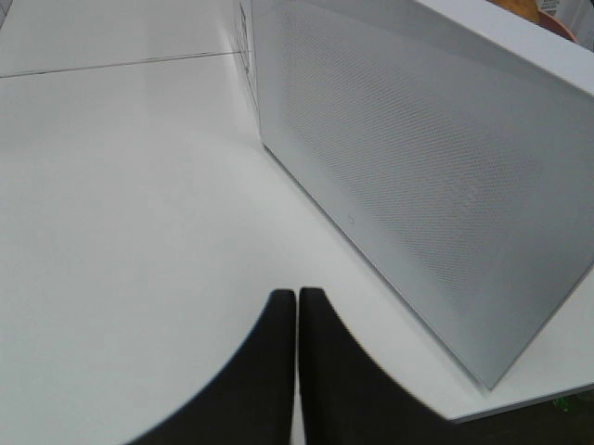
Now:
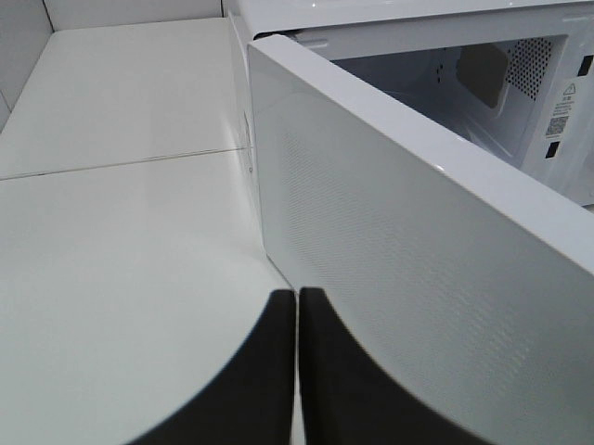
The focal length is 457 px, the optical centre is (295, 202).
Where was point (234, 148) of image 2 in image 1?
[230, 52]
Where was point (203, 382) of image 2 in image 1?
[207, 245]
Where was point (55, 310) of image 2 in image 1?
[65, 187]
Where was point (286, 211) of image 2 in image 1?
[283, 90]
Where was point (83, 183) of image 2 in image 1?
[83, 80]
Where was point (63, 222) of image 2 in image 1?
[66, 114]
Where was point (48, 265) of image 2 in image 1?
[55, 151]
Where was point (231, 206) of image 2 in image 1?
[229, 103]
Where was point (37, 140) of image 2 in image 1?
[35, 41]
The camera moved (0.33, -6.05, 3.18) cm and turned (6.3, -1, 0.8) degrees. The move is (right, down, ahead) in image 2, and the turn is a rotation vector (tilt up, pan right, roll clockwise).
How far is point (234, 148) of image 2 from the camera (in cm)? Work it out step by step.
Match in image 1: (230, 52)
Lens distortion: small
Corrected for the turn = (230, 52) rotated by (-6.3, 1, -0.8) degrees = (238, 107)
Parallax in y = 107 - 148 = -41 px
Pixels from centre = 107 - 202 = -95 px
Depth = (focal length * move down - pixels from centre * move ahead) / parallax = (457 * (-6.05) - (-95) * 3.18) / (-41) = (-2764.85 - (-302.1)) / (-41) = -2462.75 / (-41) = 60.1 cm
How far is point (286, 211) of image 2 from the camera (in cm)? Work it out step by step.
Match in image 1: (283, 90)
Lens distortion: small
Corrected for the turn = (283, 90) rotated by (-6.3, 1, -0.8) degrees = (290, 142)
Parallax in y = 142 - 211 = -69 px
Pixels from centre = 142 - 202 = -60 px
Depth = (focal length * move down - pixels from centre * move ahead) / parallax = (457 * (-6.05) - (-60) * 3.18) / (-69) = (-2764.85 - (-190.8)) / (-69) = -2574.05 / (-69) = 37.3 cm
